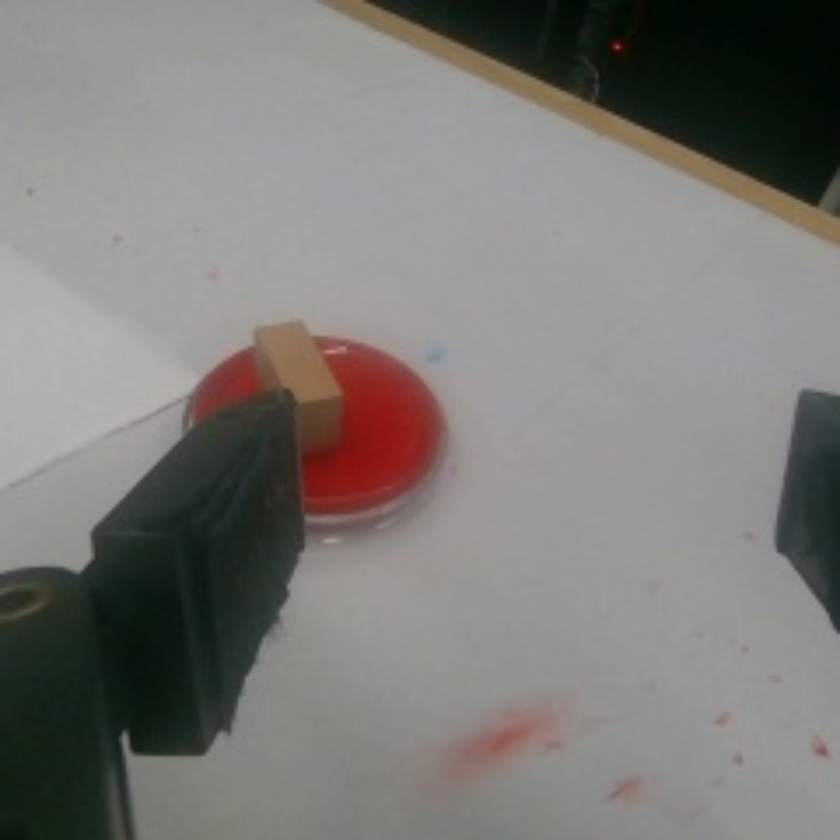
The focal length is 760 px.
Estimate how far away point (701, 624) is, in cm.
22.8
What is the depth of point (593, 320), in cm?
33.7
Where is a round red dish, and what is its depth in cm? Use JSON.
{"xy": [365, 477], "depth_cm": 22.1}
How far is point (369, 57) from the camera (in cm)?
52.1
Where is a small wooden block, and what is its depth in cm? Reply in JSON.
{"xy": [288, 358], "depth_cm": 21.8}
